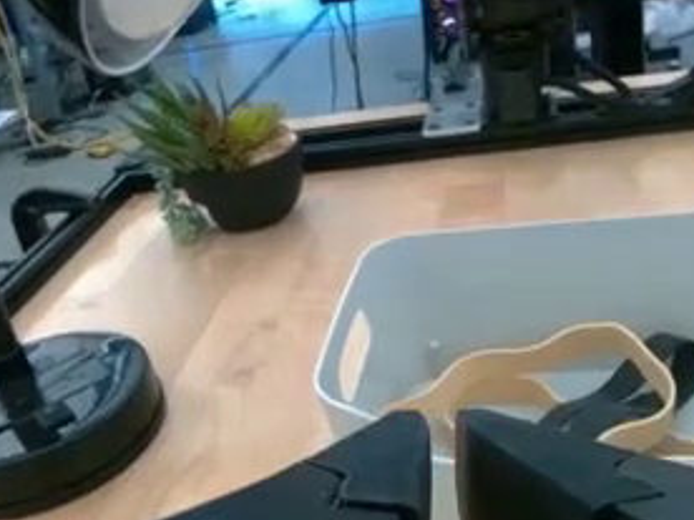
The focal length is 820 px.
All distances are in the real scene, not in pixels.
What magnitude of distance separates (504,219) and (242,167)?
7.74 inches

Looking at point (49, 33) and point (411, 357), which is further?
point (411, 357)

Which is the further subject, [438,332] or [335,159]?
[335,159]

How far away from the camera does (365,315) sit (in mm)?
367

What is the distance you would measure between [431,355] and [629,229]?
0.11 m

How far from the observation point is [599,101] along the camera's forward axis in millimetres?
701

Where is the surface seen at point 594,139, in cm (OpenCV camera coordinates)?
(20.8, -10.1, 68.6)

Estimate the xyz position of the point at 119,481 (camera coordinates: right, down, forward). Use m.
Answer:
(-0.111, 0.108, 0.394)

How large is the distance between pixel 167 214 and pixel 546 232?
0.38 m

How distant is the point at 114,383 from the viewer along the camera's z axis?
422mm

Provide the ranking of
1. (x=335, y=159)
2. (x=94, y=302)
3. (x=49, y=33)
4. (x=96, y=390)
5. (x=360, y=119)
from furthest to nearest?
1. (x=360, y=119)
2. (x=335, y=159)
3. (x=94, y=302)
4. (x=96, y=390)
5. (x=49, y=33)

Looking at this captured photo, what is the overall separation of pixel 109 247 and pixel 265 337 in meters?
0.24

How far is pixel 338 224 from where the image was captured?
62.6 centimetres

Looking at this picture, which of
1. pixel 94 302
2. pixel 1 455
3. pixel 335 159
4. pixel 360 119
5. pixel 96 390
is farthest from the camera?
pixel 360 119

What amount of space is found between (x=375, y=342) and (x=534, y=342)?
81mm

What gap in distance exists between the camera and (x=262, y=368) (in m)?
0.46

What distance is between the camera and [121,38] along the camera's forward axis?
353 millimetres

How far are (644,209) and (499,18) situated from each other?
212 mm

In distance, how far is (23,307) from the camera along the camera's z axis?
597 millimetres

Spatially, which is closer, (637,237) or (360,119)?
(637,237)

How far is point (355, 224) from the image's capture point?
619mm

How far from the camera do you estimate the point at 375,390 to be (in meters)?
0.36

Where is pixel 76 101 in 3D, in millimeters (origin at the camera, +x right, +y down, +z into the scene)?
(-1537, -898, 4690)
